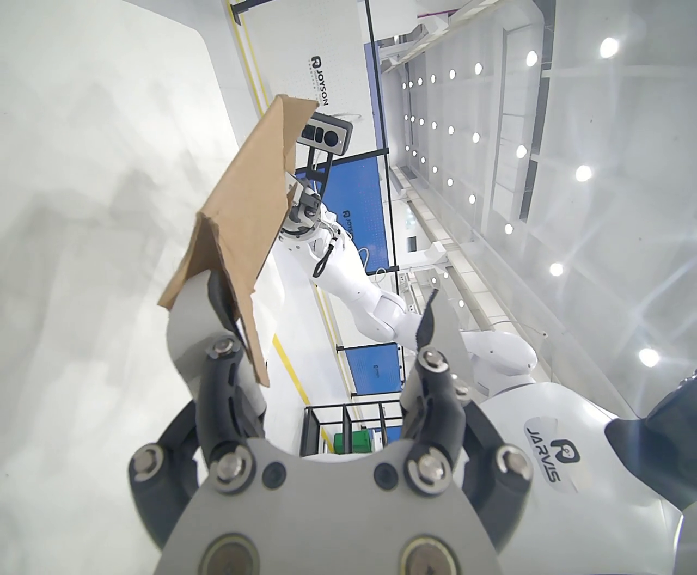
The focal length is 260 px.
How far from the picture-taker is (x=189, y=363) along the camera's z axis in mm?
86

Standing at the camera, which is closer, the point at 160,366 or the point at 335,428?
the point at 160,366

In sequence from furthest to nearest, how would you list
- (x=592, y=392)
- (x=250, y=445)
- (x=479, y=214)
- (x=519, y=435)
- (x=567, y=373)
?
(x=479, y=214), (x=567, y=373), (x=592, y=392), (x=519, y=435), (x=250, y=445)

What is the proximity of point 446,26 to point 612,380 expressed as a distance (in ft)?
18.898

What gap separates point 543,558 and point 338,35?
3.317 m

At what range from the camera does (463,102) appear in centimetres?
484.6

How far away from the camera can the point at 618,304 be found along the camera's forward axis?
281.9 cm

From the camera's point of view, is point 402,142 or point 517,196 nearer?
point 517,196

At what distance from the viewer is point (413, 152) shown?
6647mm

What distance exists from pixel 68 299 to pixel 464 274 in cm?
617.5

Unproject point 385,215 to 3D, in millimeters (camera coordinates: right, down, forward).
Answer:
(623, -912, 3090)

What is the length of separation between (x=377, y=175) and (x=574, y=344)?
3630 millimetres

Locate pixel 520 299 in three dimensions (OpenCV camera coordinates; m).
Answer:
(3.289, 0.131, 4.467)

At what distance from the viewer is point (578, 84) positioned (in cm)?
278.2

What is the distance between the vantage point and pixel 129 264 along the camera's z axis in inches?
10.23

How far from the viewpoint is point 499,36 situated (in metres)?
3.649

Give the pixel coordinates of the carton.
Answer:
(245,218)

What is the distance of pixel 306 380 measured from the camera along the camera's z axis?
2.658m
